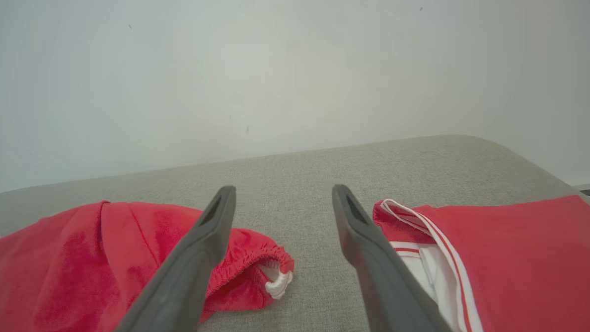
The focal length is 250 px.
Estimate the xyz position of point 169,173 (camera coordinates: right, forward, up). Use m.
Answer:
(-0.208, 0.402, -0.012)

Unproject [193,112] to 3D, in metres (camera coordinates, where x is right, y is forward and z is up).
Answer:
(-0.220, 0.527, 0.116)

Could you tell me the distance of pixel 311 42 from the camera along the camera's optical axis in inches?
18.31

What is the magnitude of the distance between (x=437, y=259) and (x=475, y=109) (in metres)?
0.492

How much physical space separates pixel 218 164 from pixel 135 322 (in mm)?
367

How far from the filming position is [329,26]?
45.2 centimetres

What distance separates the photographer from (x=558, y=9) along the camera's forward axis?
1.428 ft

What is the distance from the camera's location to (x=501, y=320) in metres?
0.141

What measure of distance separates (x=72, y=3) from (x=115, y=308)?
0.565m

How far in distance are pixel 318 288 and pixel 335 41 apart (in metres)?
0.434

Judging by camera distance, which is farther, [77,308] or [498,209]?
[498,209]

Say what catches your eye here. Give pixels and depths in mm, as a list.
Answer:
- garment [73,266]: 174 mm

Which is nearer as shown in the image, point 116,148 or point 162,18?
point 162,18

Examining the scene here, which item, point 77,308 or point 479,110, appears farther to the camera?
point 479,110

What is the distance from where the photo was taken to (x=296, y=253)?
22.4 cm

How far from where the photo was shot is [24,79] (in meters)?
0.486

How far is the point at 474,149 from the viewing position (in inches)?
14.62

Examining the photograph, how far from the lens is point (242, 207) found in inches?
11.29
